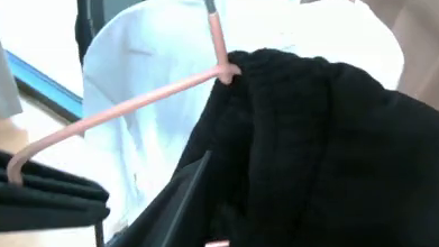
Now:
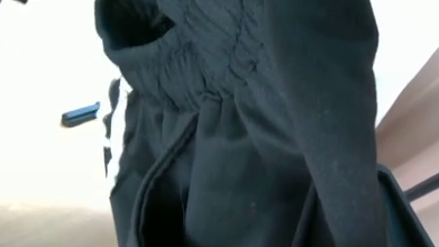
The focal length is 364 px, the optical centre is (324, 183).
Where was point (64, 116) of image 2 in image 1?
out of view
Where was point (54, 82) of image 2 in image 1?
out of view
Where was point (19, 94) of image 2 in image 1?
out of view
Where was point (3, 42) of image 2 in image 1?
out of view
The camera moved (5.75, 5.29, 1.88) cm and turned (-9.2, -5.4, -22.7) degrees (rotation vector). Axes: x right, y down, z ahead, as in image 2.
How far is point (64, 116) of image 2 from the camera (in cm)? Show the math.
In image 1: out of view, so can't triangulate
Depth: about 111.1 cm
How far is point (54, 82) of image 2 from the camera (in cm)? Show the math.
In image 1: out of view, so can't triangulate
Depth: about 112.5 cm
